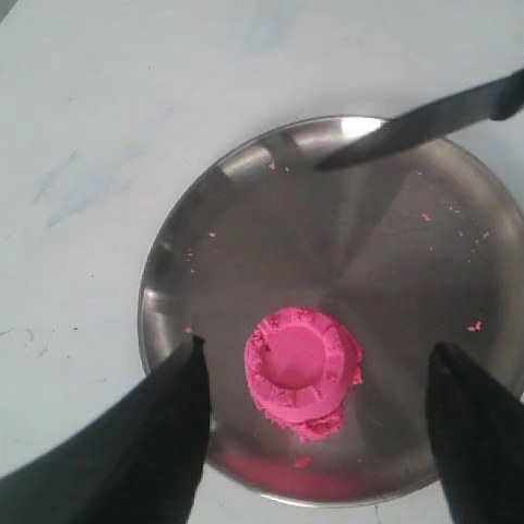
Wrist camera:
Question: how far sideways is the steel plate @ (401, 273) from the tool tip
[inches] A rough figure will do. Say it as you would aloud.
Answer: Two inches to the right.

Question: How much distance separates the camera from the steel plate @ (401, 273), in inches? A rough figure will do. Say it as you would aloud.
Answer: Fourteen inches.

